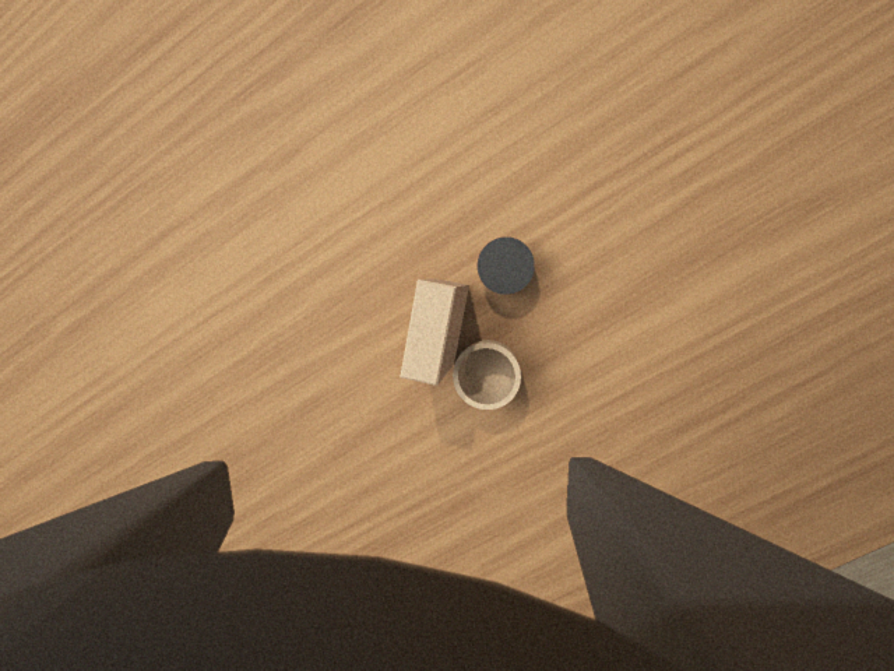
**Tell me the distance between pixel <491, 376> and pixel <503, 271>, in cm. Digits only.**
5

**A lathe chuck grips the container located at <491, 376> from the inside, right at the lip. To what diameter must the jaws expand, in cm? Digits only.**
3

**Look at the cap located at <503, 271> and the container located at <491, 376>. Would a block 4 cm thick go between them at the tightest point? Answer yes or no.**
no

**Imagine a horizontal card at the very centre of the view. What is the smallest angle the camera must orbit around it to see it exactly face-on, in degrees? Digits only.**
10

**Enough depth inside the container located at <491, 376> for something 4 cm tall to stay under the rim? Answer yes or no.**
no

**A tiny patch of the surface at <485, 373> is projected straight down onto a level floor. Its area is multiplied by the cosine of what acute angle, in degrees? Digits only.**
0

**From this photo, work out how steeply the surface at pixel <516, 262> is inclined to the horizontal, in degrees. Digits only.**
0

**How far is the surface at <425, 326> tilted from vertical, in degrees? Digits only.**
90

